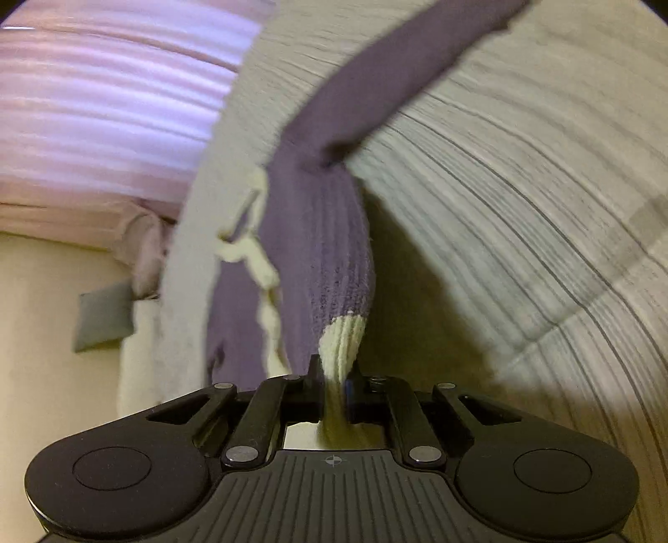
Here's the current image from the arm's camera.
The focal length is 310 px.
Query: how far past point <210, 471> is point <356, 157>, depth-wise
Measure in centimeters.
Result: 18.2 cm
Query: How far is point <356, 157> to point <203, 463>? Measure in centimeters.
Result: 23.5 cm
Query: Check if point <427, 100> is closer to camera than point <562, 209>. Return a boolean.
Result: false
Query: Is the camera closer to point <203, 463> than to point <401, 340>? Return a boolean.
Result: true
